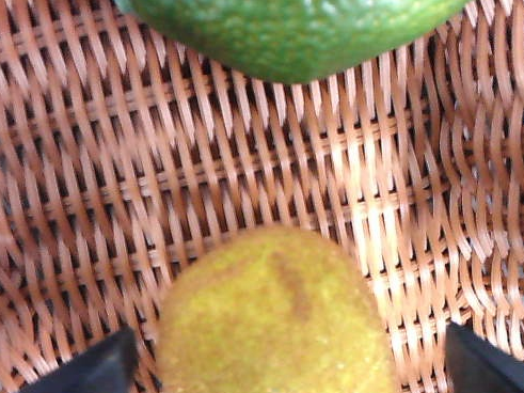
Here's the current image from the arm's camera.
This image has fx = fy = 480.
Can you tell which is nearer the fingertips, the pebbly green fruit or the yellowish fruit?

the yellowish fruit

